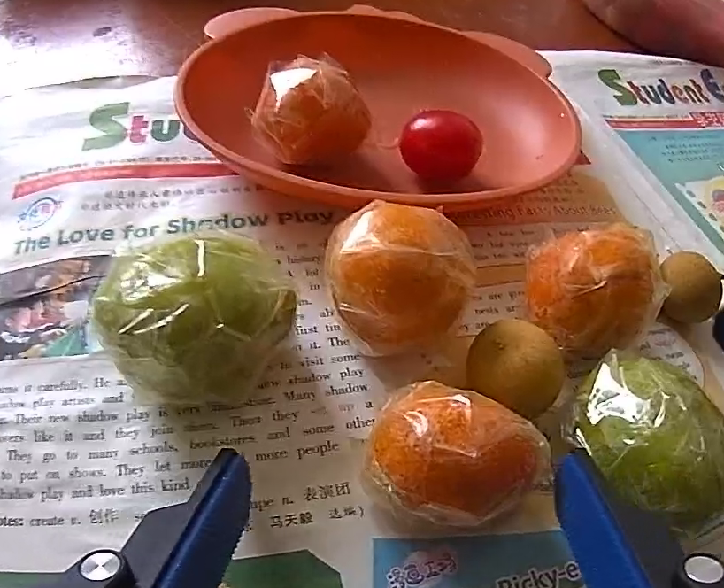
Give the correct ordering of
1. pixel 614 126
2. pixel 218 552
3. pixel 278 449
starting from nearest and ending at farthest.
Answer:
pixel 218 552 < pixel 278 449 < pixel 614 126

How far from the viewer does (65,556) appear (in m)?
0.109

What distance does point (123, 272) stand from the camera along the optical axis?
119mm

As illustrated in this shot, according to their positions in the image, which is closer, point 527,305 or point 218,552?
point 218,552

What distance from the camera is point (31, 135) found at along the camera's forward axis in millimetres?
197

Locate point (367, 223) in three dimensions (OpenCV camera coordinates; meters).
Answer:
(0.001, -0.017, 0.135)

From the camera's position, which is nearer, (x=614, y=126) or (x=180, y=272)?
(x=180, y=272)

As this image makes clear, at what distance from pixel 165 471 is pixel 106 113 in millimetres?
157

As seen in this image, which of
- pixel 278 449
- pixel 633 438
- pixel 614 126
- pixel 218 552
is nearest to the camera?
pixel 218 552

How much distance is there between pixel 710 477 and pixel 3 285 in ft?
0.693

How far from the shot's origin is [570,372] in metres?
0.150

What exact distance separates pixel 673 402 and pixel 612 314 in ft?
0.104

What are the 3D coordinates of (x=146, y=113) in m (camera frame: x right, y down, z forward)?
(-0.091, -0.077, 0.210)

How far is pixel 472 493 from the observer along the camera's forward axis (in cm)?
10.3

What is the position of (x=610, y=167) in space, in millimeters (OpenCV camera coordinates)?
(113, -60, 229)

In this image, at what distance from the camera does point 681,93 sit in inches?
11.49

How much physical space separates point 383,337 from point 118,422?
2.93 inches

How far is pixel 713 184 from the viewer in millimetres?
242

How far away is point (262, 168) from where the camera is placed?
6.30 inches

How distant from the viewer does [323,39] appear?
0.237m

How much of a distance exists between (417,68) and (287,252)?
12.5 cm

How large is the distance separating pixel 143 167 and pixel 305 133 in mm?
66

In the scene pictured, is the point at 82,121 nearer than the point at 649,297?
No
